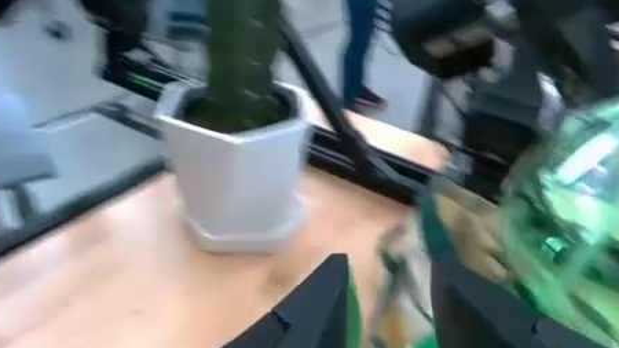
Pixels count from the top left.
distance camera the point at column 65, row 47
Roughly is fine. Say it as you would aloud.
three hundred twenty centimetres
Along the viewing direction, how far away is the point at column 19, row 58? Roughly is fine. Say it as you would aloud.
two hundred ninety-seven centimetres
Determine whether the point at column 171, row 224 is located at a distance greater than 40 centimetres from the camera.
yes
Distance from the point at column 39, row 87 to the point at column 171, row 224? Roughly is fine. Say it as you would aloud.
two hundred sixty-three centimetres
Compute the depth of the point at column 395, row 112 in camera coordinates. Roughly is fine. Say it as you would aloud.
two hundred sixty-five centimetres
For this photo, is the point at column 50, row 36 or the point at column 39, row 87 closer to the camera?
the point at column 39, row 87
